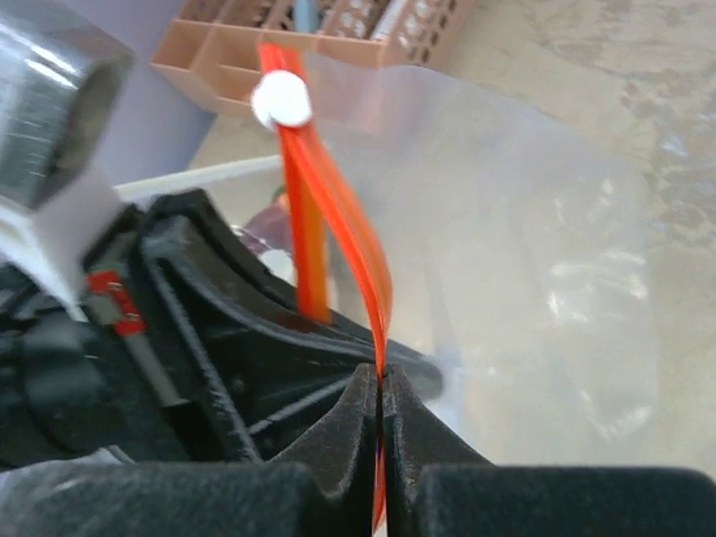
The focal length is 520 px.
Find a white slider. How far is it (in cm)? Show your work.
Location: (280, 101)
Opposite edges: (278, 70), (284, 126)
Span in the image = √((284 − 278)² + (126 − 70)²) = 56 px
Actual span ≈ 1.3 cm
Depth = focal length × actual span ÷ span in the image = 520 × 1.3 ÷ 56 = 12.1 cm
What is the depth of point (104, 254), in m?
0.144
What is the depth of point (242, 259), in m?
0.183
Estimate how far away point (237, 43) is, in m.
0.576
